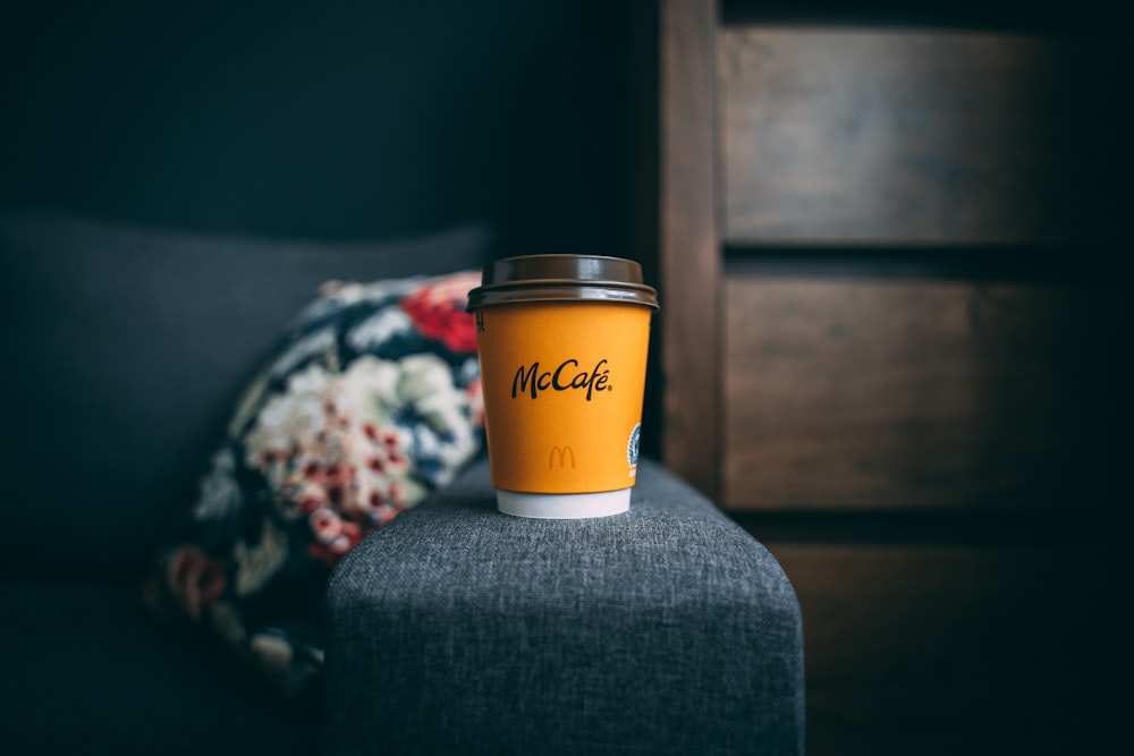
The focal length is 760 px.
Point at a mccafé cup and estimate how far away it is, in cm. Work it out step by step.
Pixel: (564, 380)
Opposite edges: (561, 255), (564, 516)
Size in pixels = sqrt((564 - 561)^2 + (516 - 255)^2) = 261 px
Actual size ≈ 12.8 cm
Distance = focal length * actual size / size in pixels = 760 * 12.8 / 261 = 37.3 cm
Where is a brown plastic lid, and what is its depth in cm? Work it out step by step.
Pixel: (561, 280)
Opposite edges: (468, 294), (650, 287)
Size in pixels = sqrt((650 - 468)^2 + (294 - 287)^2) = 182 px
Actual size ≈ 8.6 cm
Distance = focal length * actual size / size in pixels = 760 * 8.6 / 182 = 35.9 cm
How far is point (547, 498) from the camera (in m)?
0.380
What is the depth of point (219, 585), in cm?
48.9
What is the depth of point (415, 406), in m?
0.509
